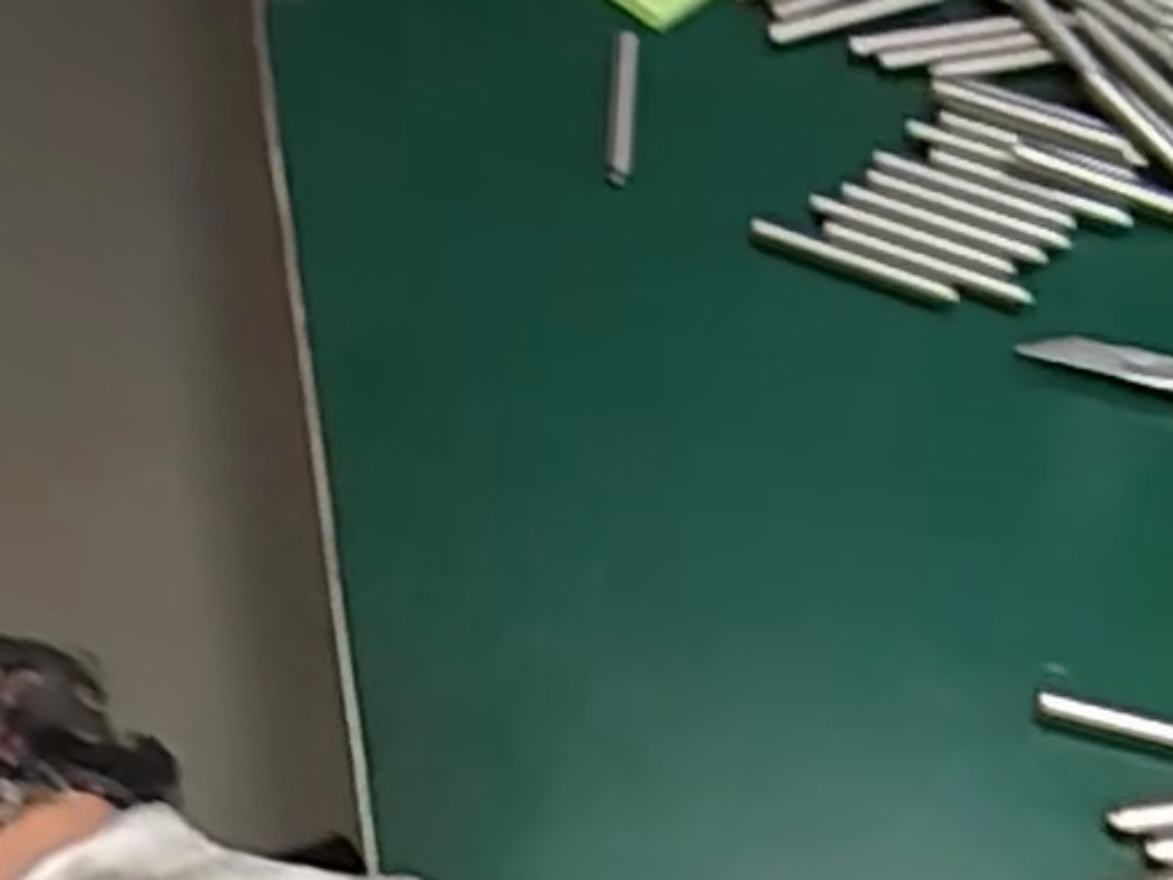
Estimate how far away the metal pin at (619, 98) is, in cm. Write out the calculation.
Edge pixels: (627, 29), (616, 188)
Actual size ≈ 4.7 cm
Apparent size = √((627 - 616)² + (188 - 29)²) = 159 px
Focal length ≈ 1600 px
Depth = focal length · actual size / apparent size = 1600 · 4.7 / 159 = 47.3 cm
